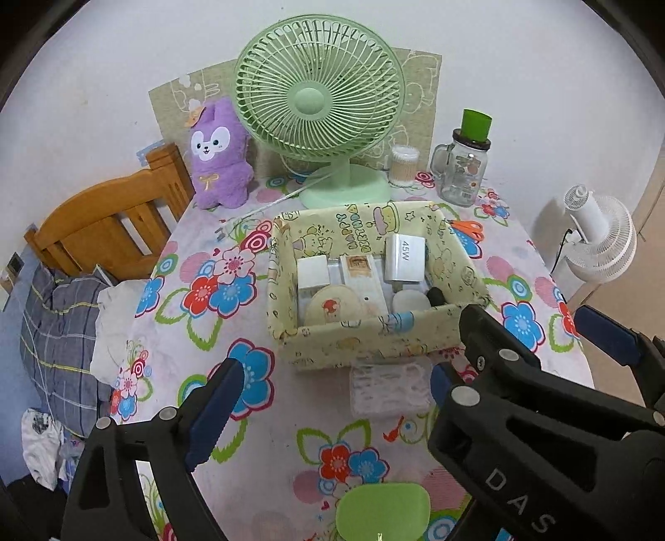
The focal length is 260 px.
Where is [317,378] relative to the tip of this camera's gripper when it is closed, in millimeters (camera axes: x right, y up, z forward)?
(-20, -59, 136)

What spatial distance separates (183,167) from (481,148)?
2.000 ft

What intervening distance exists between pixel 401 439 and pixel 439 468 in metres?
0.06

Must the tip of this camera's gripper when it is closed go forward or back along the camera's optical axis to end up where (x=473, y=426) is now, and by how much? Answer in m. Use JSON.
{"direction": "back", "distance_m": 0.082}

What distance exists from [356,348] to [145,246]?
2.540 feet

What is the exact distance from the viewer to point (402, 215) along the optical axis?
295 millimetres

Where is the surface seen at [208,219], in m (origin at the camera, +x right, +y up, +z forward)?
(-0.251, 0.140, 0.446)

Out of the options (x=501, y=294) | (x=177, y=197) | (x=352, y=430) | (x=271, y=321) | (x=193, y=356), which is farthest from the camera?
(x=177, y=197)

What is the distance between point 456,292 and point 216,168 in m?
0.44

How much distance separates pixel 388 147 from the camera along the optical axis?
48.0 cm

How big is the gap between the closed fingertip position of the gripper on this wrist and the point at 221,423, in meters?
0.07

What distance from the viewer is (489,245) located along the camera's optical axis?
0.37m

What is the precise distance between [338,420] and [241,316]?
0.583 feet

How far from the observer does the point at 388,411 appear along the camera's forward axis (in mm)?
229

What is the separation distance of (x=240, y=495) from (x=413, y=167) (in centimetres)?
57.7

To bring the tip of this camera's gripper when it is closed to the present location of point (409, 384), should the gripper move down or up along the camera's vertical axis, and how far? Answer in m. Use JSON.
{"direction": "down", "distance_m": 0.060}

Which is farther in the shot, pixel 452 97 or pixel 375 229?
pixel 452 97

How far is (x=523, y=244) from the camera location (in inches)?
14.82

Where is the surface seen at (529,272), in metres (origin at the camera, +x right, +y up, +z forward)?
(0.324, 0.031, 0.338)

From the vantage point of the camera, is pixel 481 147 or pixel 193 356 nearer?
pixel 193 356

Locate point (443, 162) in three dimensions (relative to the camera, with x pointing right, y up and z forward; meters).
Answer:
(0.202, 0.241, 0.407)

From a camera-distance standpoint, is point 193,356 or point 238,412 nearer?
point 238,412

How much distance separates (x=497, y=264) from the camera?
13.72 inches

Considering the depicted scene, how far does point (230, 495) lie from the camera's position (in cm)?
18.7

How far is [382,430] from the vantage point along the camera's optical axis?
23.0cm

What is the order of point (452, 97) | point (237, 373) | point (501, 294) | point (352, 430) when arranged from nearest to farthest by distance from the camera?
point (237, 373) < point (352, 430) < point (501, 294) < point (452, 97)

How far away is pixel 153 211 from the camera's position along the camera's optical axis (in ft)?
1.75
